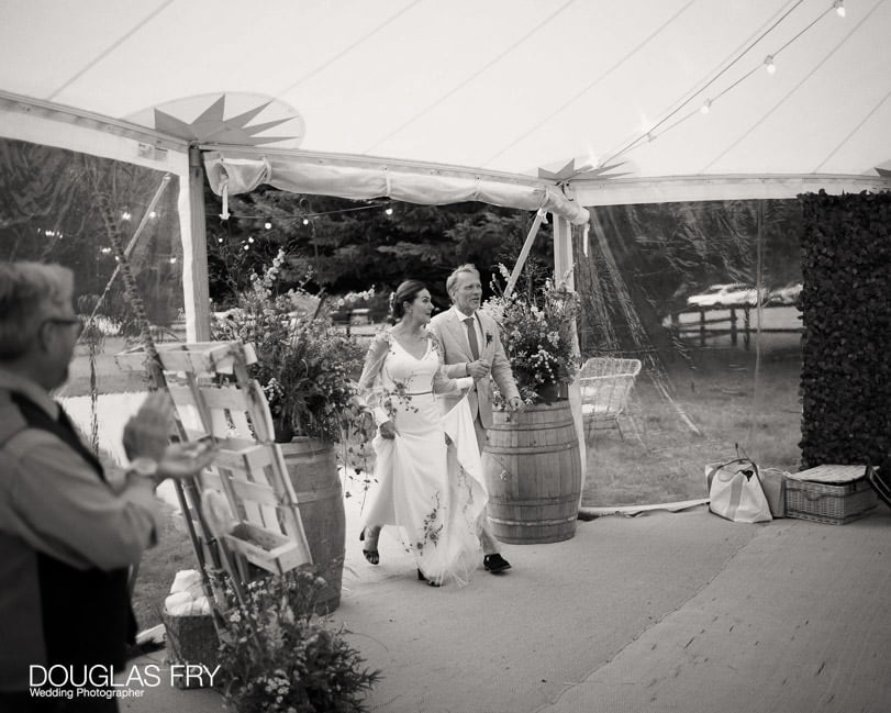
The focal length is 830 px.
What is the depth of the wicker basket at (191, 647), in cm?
349.8
